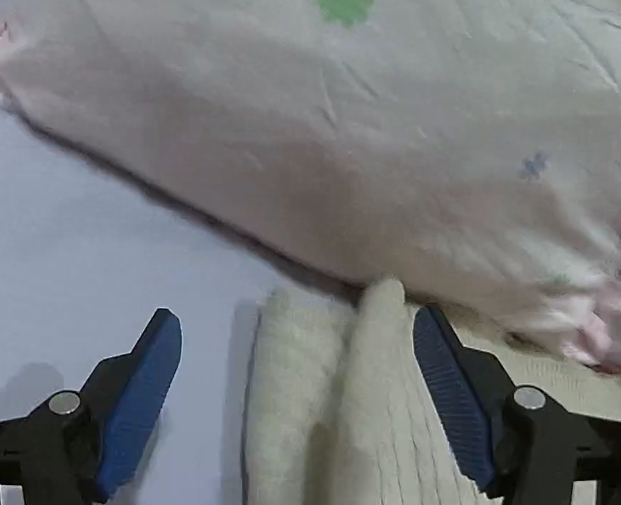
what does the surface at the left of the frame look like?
It's a plain, pale whitish surface.
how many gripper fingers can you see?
Two gripper fingers are visible.
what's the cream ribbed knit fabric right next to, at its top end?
the pale printed fabric item
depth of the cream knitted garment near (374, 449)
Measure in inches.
Approximately 7.3 inches.
